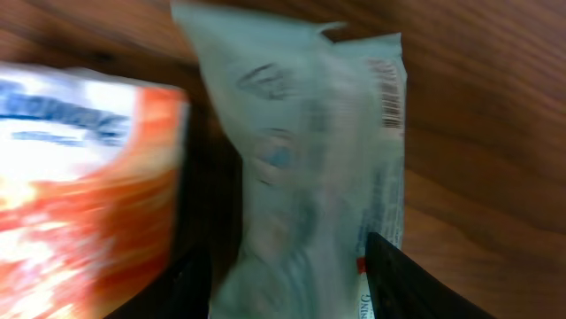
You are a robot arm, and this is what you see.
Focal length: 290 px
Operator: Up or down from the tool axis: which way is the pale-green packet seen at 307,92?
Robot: It's up.
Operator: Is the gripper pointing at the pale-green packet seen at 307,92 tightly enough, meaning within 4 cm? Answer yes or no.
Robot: No.
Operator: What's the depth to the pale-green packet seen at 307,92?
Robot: Depth: 10.2 cm.
